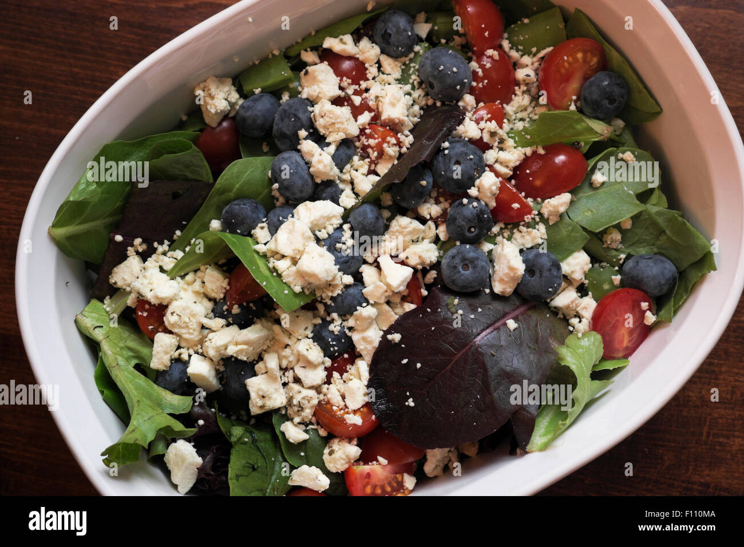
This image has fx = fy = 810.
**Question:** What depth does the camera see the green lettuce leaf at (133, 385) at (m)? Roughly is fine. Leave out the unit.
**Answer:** 0.23

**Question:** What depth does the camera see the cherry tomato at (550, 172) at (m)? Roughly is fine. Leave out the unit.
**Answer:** 0.23

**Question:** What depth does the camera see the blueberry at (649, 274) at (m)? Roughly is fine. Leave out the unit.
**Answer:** 0.23

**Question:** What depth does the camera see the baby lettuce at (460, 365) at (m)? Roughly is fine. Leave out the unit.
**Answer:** 0.23

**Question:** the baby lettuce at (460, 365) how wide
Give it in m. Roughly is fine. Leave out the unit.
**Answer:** 0.04

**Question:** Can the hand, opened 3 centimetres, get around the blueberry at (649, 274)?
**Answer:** yep

